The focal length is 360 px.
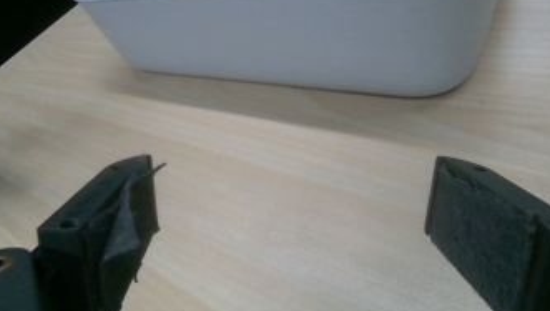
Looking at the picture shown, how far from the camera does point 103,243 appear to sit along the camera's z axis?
6.9 centimetres

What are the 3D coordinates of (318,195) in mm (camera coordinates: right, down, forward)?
(23, 21, 195)

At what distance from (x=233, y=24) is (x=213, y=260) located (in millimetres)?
145

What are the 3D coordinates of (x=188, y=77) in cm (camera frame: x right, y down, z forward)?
(-7.2, -6.5, 29.7)

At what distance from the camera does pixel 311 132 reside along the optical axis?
223 millimetres

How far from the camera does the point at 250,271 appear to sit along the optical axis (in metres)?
0.179

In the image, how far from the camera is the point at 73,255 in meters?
0.063

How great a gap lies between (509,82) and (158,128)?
0.743 ft

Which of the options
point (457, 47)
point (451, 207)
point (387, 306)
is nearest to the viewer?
point (451, 207)

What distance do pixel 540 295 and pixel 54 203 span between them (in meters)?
0.275

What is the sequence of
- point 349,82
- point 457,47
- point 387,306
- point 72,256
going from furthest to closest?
point 349,82
point 457,47
point 387,306
point 72,256

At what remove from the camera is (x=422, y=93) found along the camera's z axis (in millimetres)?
210

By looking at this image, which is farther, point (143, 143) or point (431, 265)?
point (143, 143)

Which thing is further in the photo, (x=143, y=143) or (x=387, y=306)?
(x=143, y=143)

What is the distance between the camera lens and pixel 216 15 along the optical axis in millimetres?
231

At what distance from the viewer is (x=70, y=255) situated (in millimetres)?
63

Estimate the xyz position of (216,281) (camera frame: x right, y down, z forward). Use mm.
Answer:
(-29, 63, 181)

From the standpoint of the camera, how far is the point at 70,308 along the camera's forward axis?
66mm

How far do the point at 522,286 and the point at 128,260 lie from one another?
0.077 meters

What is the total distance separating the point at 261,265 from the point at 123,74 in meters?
0.241

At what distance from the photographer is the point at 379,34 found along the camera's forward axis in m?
0.189

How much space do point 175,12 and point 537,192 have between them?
233mm

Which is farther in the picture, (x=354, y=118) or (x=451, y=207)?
(x=354, y=118)
